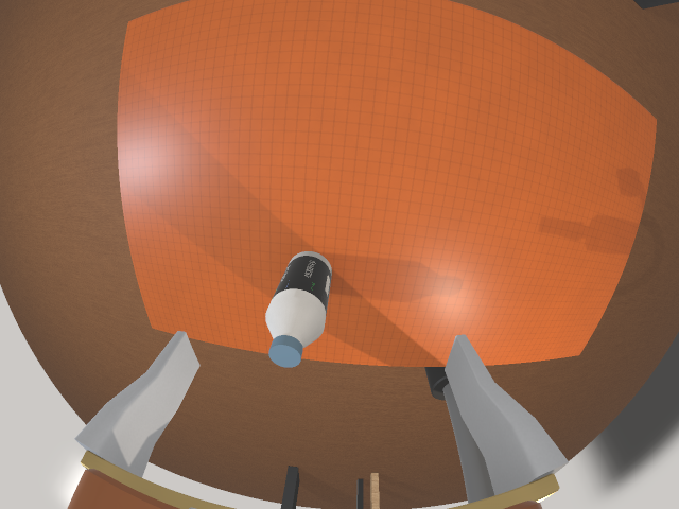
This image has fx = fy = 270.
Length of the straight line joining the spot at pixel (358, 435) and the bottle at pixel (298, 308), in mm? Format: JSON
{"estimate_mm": 1891}

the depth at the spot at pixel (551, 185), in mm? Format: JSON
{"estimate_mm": 306}

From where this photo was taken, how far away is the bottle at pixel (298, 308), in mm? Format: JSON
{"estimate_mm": 256}

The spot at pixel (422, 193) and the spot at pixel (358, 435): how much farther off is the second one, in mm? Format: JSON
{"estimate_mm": 1327}

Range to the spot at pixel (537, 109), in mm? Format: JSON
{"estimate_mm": 265}

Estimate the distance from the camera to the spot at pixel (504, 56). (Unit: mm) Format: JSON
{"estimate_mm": 241}

